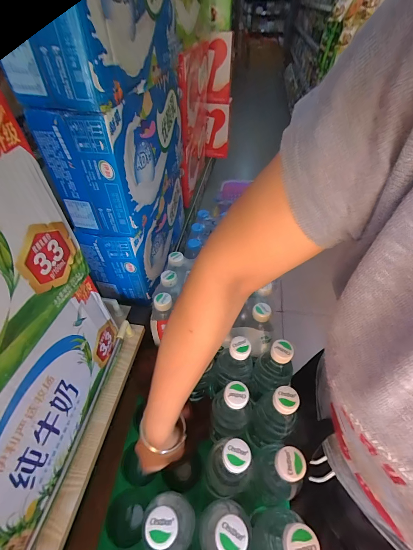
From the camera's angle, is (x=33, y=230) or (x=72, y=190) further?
(x=72, y=190)

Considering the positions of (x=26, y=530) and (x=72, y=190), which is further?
(x=72, y=190)

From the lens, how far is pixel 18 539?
0.279 meters

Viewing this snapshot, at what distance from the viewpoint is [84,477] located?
0.360 meters

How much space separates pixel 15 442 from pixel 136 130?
1.403 feet

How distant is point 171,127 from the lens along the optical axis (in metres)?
0.573

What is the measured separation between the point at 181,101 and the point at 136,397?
2.233 feet

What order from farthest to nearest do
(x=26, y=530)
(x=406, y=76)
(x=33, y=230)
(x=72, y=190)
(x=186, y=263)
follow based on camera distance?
(x=186, y=263), (x=72, y=190), (x=26, y=530), (x=33, y=230), (x=406, y=76)

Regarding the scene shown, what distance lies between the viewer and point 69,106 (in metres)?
0.323

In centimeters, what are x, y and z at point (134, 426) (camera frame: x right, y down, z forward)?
(-13.3, 28.0, 48.6)

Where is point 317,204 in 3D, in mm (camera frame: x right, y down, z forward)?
(76, -48, 181)

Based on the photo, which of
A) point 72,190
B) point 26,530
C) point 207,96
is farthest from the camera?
point 207,96

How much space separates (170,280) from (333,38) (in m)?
2.039

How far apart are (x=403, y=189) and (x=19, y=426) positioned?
15.01 inches

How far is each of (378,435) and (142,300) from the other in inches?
19.22

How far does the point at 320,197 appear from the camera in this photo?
0.581 ft

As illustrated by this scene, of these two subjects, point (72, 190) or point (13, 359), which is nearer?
point (13, 359)

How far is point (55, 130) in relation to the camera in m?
0.349

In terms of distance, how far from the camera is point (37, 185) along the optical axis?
0.245 meters

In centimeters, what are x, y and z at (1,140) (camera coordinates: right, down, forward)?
(-16.0, -10.5, 20.6)

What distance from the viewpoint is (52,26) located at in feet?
0.897

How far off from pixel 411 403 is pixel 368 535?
0.349 m

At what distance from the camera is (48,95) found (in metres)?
0.320
